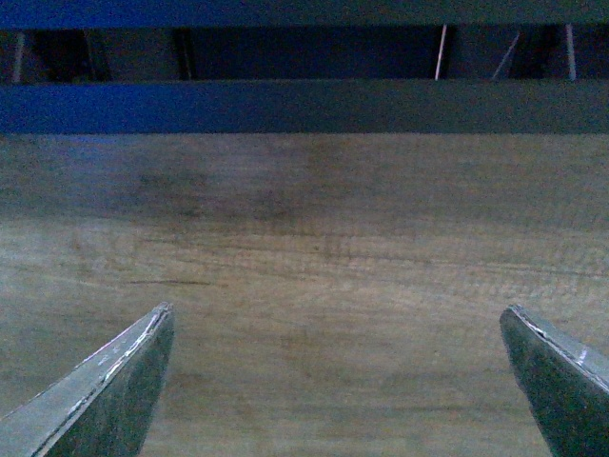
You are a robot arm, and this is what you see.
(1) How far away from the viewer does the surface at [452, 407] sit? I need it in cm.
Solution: about 30.9 cm
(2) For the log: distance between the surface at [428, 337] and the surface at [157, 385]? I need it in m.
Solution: about 0.232 m
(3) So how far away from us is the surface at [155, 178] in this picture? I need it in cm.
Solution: about 23.4 cm
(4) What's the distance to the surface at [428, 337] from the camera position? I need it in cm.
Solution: about 27.9 cm
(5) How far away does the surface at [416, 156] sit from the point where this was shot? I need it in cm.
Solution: about 22.0 cm
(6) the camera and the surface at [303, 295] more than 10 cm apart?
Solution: yes
